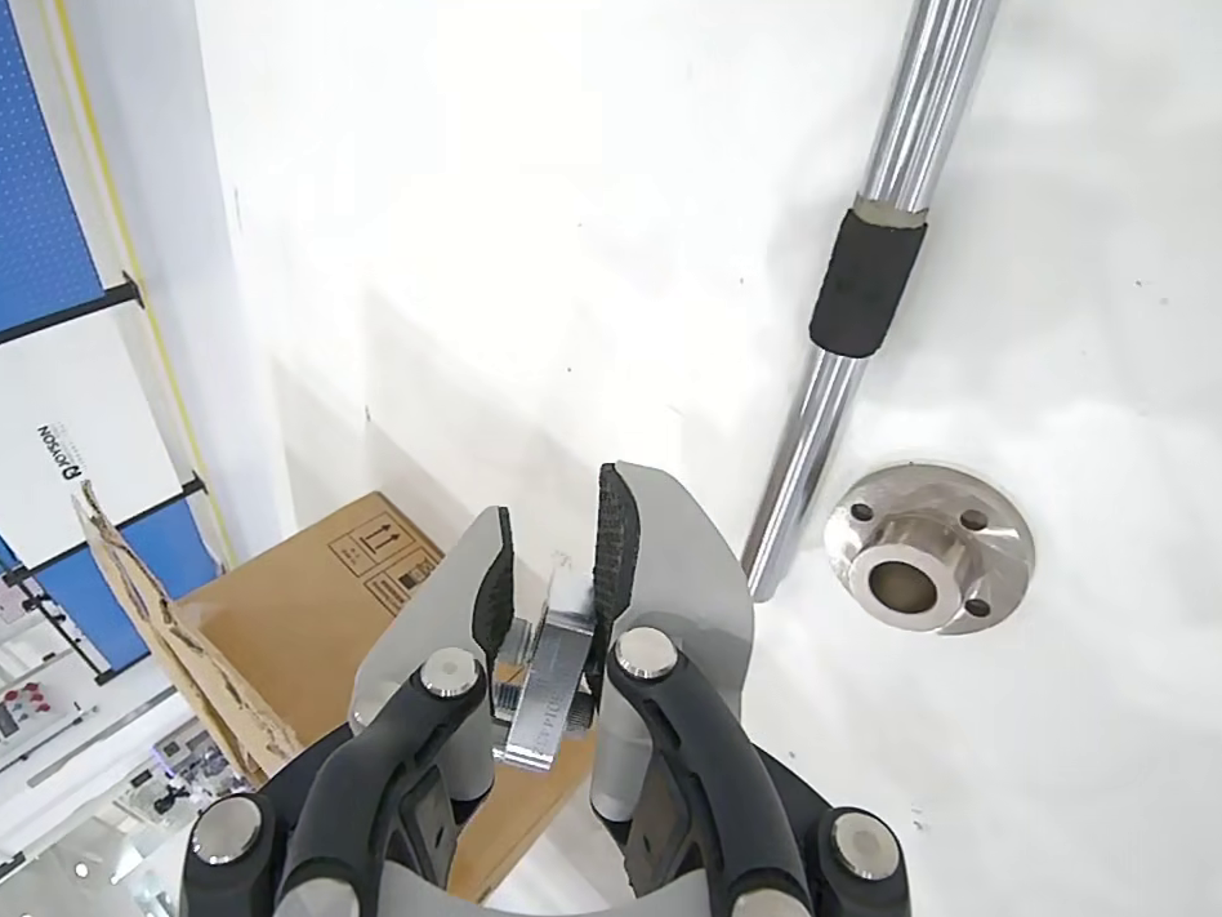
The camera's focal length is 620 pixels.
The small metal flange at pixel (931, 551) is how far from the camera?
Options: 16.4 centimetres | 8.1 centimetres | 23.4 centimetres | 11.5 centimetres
16.4 centimetres

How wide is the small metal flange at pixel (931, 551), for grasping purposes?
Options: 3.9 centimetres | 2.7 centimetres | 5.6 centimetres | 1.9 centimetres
5.6 centimetres

